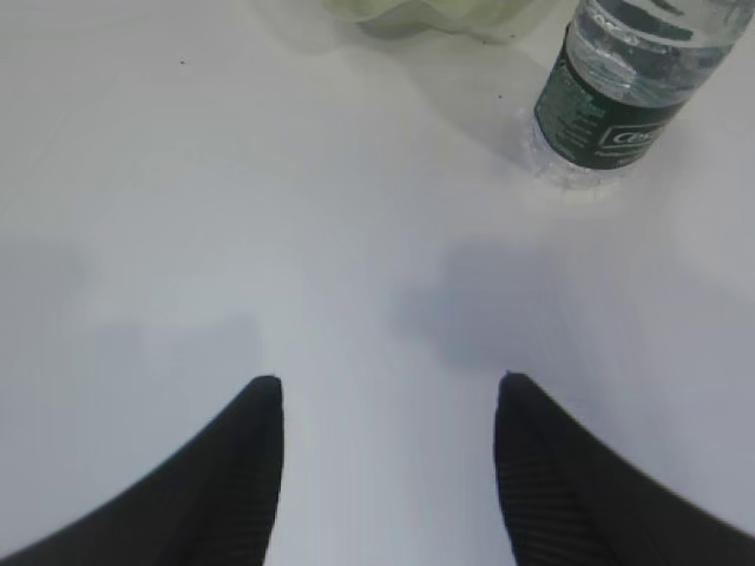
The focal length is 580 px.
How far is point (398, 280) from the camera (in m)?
0.298
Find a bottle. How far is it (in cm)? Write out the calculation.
Location: (625, 96)
Edge pixels: (566, 30), (680, 109)
Apparent span = sqrt((680 - 566)^2 + (109 - 30)^2) = 139 px
True span: about 5.7 cm
Depth = focal length * true span / apparent span = 580 * 5.7 / 139 = 23.8 cm
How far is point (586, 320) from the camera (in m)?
0.290
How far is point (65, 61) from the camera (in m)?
0.346
